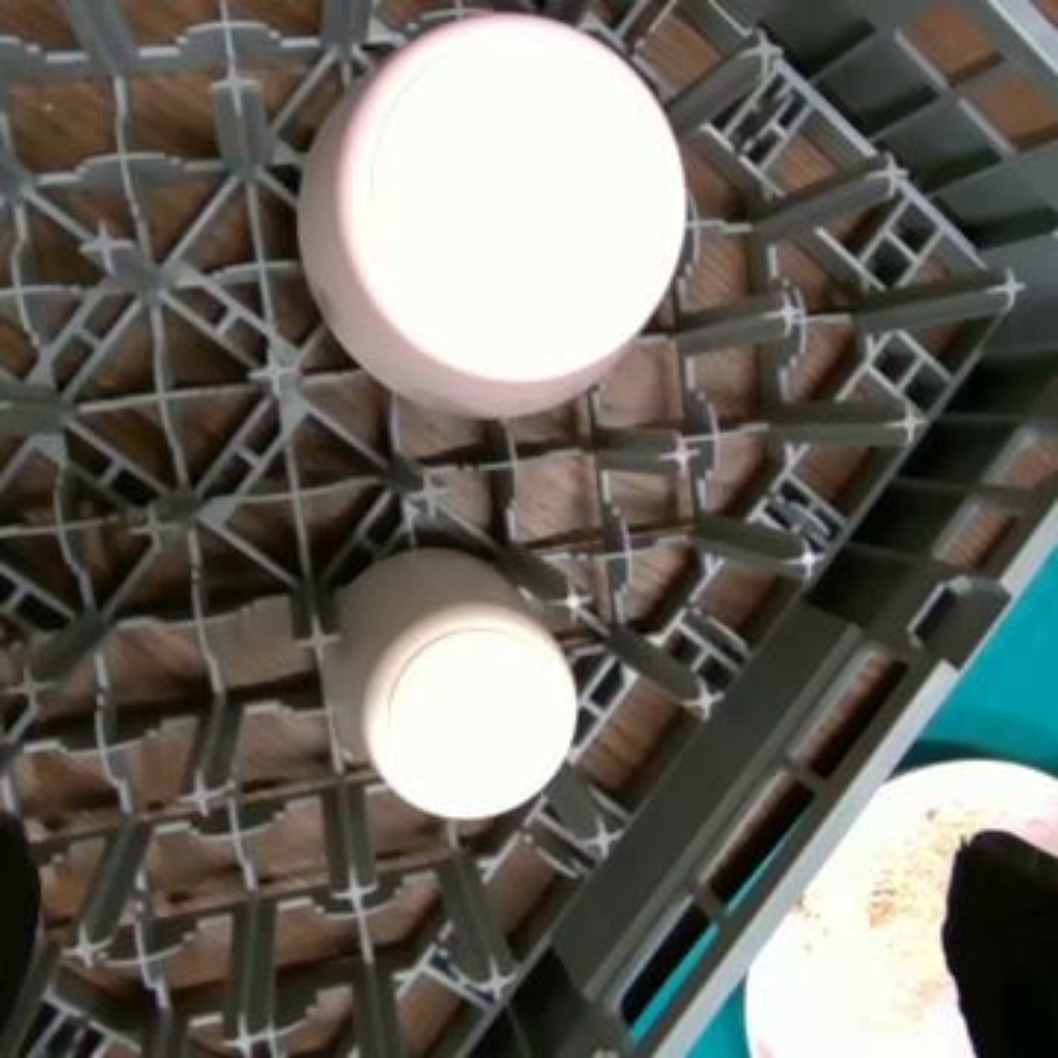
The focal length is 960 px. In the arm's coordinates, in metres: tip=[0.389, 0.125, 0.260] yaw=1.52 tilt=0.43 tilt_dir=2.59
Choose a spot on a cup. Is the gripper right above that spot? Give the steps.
Cup: at (456, 692)
Spot straight below the gripper: (342, 567)
Error right in the image ≈ 0.022 m
Error up in the image ≈ -0.019 m
Image right, in the arm's axes = (cos(yaw), sin(yaw)) = (cos(1.52), sin(1.52)) = (0.051, 0.999)
Image up, in the arm's axes = (-sin(yaw), cos(yaw)) = (-0.999, 0.051)
Move = error right × image right + error up × image up = 0.022 × (0.051, 0.999) + (-0.019) × (-0.999, 0.051) = (0.020, 0.021) m
New position = tip + move = (0.389, 0.125) + (0.020, 0.021) = (0.409, 0.146) m
Distance to move = √(0.020² + 0.021²) = 0.029 m
Lined up (within 0.02 m)? 0.029 ≥ 0.02, so no
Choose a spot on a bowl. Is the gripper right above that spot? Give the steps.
Bowl: at (495, 201)
Spot straight below the gripper: (342, 567)
Error right in the image ≈ 0.036 m
Error up in the image ≈ 0.108 m
Image right, in the arm's axes = (cos(yaw), sin(yaw)) = (cos(1.52), sin(1.52)) = (0.051, 0.999)
Image up, in the arm's axes = (-sin(yaw), cos(yaw)) = (-0.999, 0.051)
Move = error right × image right + error up × image up = 0.036 × (0.051, 0.999) + 0.108 × (-0.999, 0.051) = (-0.106, 0.041) m
New position = tip + move = (0.389, 0.125) + (-0.106, 0.041) = (0.283, 0.166) m
Distance to move = √((-0.106)² + 0.041²) = 0.114 m
Lined up (within 0.02 m)? 0.114 ≥ 0.02, so no
